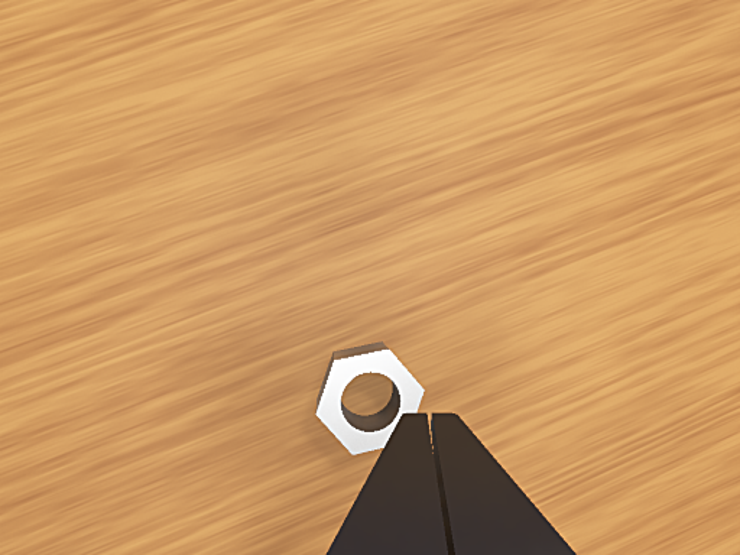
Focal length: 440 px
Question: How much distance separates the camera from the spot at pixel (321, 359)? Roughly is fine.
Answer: About 19cm.

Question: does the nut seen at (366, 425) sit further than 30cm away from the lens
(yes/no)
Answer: No.

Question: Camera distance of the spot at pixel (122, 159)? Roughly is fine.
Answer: About 18cm.

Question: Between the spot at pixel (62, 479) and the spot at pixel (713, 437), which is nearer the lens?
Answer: The spot at pixel (62, 479).

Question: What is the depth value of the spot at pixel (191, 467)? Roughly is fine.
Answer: About 19cm.

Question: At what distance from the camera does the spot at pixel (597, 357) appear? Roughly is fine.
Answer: About 21cm.

